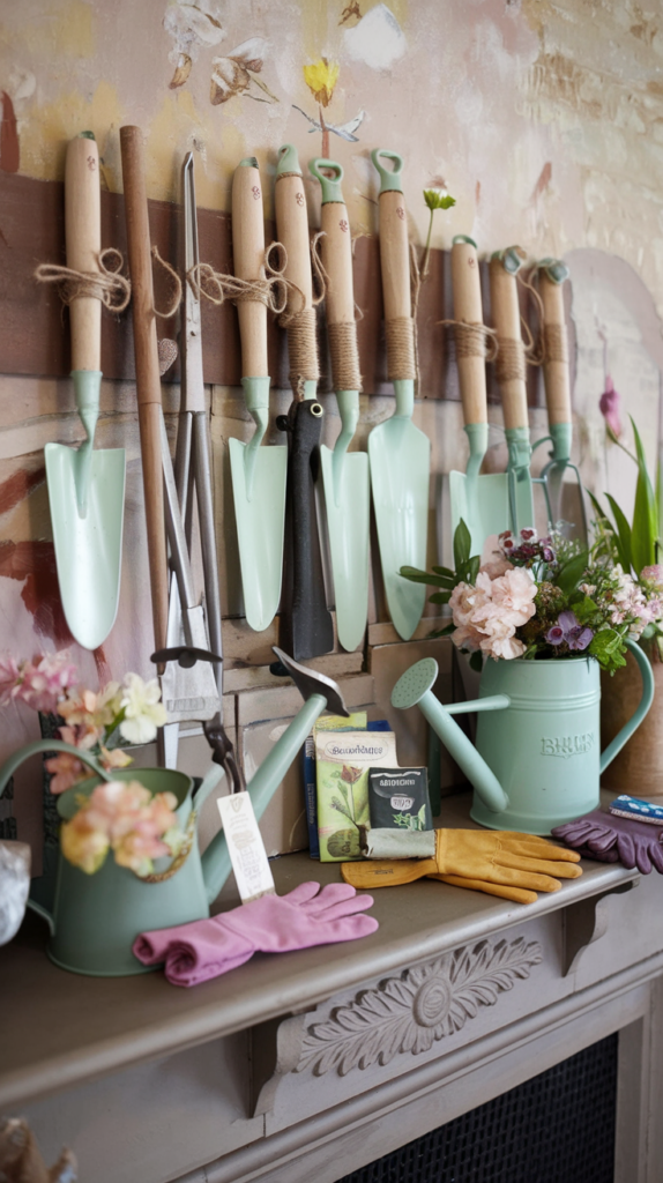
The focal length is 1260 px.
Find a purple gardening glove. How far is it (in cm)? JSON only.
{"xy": [256, 932], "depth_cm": 97.9}
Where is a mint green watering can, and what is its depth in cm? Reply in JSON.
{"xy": [528, 736], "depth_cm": 120.5}
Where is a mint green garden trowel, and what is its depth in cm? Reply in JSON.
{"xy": [83, 464], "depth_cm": 109.1}
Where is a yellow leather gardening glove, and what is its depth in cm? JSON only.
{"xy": [477, 865], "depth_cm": 112.4}
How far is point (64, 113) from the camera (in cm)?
109.0
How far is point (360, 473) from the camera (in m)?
1.27
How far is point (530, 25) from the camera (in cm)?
144.0
